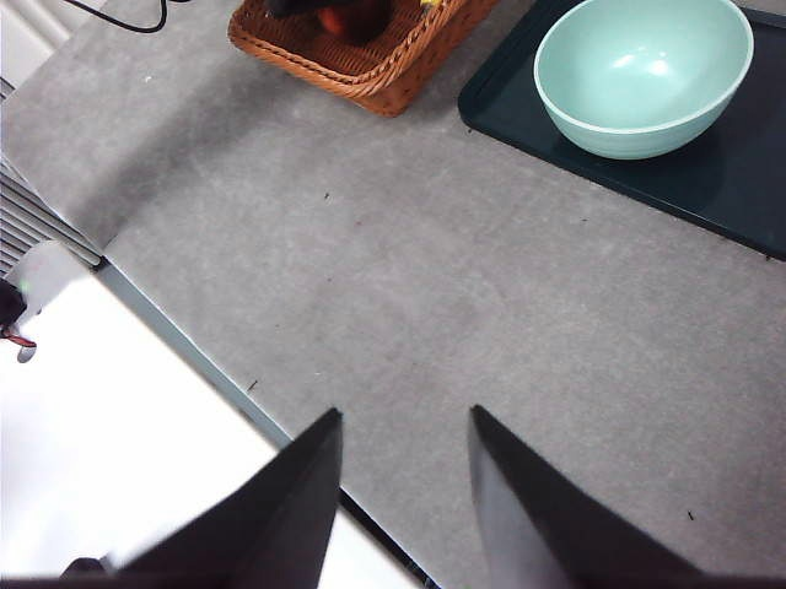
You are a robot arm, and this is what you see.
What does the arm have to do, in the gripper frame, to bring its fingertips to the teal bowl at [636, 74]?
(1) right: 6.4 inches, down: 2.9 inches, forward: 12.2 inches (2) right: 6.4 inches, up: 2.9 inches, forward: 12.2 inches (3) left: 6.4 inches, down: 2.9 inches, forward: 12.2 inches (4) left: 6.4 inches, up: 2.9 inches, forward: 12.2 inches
2

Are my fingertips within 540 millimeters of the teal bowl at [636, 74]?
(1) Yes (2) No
1

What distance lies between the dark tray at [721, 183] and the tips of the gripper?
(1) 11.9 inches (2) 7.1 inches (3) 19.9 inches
1

